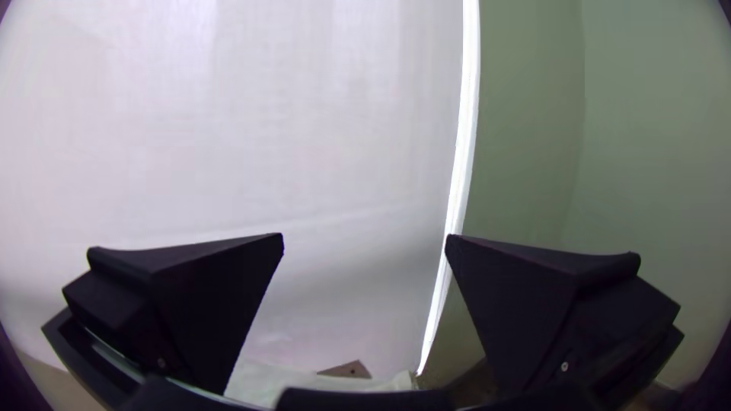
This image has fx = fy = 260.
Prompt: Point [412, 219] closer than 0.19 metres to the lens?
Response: No.

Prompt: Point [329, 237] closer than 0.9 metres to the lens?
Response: Yes.

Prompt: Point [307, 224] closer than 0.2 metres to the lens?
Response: No.

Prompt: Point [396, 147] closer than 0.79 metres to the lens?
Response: Yes.

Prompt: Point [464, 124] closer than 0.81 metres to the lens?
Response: Yes.

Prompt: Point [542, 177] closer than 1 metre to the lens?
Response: Yes.

